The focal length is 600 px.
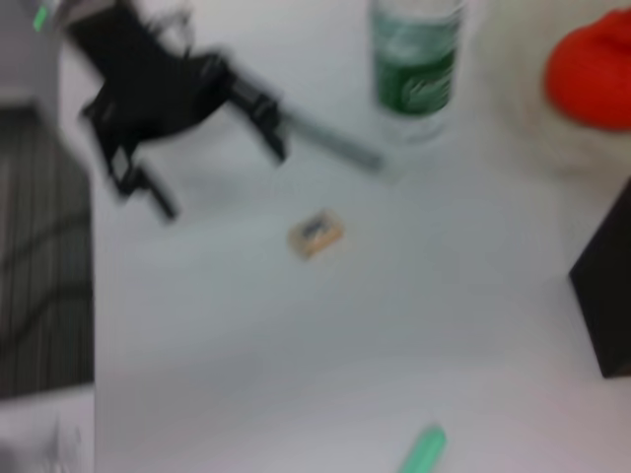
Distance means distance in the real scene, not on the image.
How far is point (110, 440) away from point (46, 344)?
0.929 metres

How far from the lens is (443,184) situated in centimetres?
43.0

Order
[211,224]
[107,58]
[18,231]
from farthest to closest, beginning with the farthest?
[18,231], [211,224], [107,58]

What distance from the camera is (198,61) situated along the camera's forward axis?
35.0 centimetres

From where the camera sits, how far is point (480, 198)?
42.2 centimetres

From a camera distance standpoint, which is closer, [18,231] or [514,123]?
[514,123]

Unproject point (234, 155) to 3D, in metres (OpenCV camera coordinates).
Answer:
(-0.068, -0.063, 0.458)

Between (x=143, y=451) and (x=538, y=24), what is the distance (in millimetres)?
416

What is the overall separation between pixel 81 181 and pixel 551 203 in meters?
1.207

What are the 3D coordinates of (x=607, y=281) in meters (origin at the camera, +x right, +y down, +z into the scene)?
(0.157, 0.024, 0.331)

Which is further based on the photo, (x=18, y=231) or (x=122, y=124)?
(x=18, y=231)

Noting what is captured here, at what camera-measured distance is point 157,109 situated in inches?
13.61

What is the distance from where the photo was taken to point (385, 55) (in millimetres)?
390

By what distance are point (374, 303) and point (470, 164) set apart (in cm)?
13.2

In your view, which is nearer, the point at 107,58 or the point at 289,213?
the point at 107,58

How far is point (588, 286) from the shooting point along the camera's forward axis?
0.357 metres

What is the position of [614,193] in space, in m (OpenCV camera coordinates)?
(0.201, -0.030, 0.416)

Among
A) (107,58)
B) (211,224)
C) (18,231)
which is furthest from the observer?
(18,231)

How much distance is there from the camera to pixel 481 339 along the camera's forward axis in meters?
0.369

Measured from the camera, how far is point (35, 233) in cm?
131.6

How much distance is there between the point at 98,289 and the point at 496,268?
0.872 ft

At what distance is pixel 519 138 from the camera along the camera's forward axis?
44.6 cm

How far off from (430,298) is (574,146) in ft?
0.534
